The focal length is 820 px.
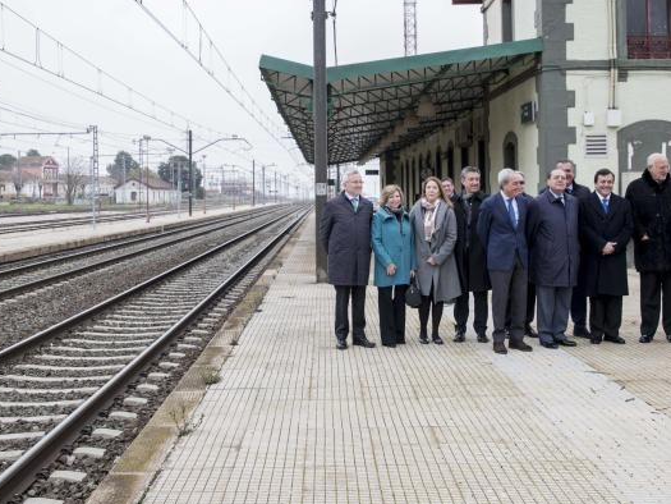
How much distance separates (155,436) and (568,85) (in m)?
12.3

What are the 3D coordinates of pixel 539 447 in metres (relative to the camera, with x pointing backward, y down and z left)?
(-4.85, 1.11, -1.17)

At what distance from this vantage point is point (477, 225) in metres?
8.19

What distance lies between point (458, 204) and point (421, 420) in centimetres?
360

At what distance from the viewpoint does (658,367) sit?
7.05 meters

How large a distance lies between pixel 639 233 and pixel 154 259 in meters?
14.9

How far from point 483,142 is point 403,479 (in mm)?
17007

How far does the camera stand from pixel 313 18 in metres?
13.2

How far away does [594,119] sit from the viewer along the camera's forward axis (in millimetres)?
15220

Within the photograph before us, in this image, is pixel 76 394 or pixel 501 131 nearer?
pixel 76 394

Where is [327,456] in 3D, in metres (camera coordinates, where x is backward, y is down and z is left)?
(-4.69, 1.13, 0.04)

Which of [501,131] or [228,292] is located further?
[501,131]

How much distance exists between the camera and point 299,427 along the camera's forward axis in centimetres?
526

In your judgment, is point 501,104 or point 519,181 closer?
point 519,181

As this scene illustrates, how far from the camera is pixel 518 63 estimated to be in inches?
650

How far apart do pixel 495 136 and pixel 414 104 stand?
217 cm

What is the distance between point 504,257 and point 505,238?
0.19 meters

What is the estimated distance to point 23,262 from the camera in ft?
65.4

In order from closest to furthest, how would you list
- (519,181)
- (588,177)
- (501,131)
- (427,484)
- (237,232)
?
(427,484), (519,181), (588,177), (501,131), (237,232)

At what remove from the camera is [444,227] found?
8.04 m

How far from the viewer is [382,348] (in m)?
8.09

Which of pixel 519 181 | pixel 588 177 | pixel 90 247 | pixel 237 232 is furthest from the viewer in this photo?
pixel 237 232

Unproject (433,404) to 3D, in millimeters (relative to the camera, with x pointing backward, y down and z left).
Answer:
(-5832, 1051, -680)
